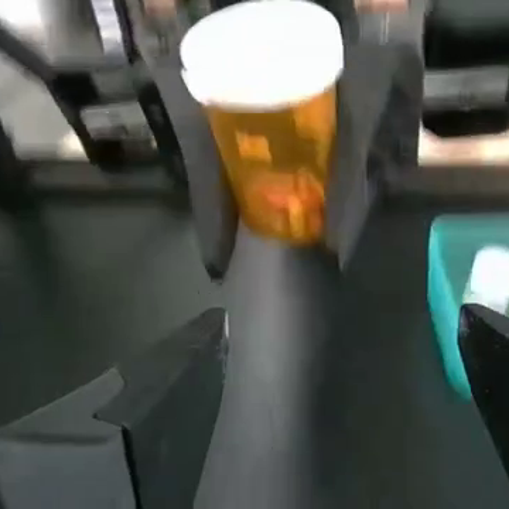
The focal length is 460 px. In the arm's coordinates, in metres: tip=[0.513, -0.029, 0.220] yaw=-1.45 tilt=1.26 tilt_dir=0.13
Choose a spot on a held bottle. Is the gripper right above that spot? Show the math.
Held bottle: pixel (272, 129)
Going straight down, the gripper lands: below the image
Gap right in the image ≈ -0.020 m
Gap up in the image ≈ 0.041 m
Image right, in the arm's axes = (cos(yaw), sin(yaw)) = (cos(-1.45), sin(-1.45)) = (0.121, -0.993)
Image up, in the arm's axes = (-sin(yaw), cos(yaw)) = (0.993, 0.121)
Move = gap right * image right + gap up * image up = -0.020 * (0.121, -0.993) + 0.041 * (0.993, 0.121) = (0.038, 0.025) m
Target = tip + move = (0.513, -0.029) + (0.038, 0.025) = (0.551, -0.004) m
Distance to move = sqrt(0.038^2 + 0.025^2) = 0.045 m
Lined up (within 0.02 m)? 0.045 >= 0.02, so no
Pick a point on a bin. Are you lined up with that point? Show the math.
Bin: pixel (447, 284)
Going straight down, the gripper lands: below the image
Gap right in the image ≈ 0.082 m
Gap up in the image ≈ 0.166 m
Image right, in the arm's axes = (cos(yaw), sin(yaw)) = (cos(-1.45), sin(-1.45)) = (0.121, -0.993)
Image up, in the arm's axes = (-sin(yaw), cos(yaw)) = (0.993, 0.121)
Move = gap right * image right + gap up * image up = 0.082 * (0.121, -0.993) + 0.166 * (0.993, 0.121) = (0.175, -0.061) m
Target = tip + move = (0.513, -0.029) + (0.175, -0.061) = (0.688, -0.090) m
Distance to move = sqrt(0.175^2 + (-0.061)^2) = 0.185 m
Lined up (within 0.02 m)? 0.185 >= 0.02, so no
